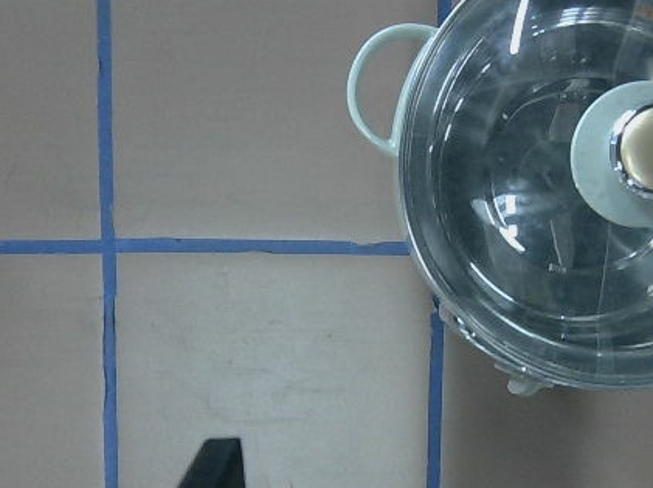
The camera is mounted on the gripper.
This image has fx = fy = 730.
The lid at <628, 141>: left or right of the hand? Easy: right.
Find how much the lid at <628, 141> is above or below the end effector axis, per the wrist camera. Target offset 64 mm up.
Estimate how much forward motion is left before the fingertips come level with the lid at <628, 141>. 181 mm ahead.
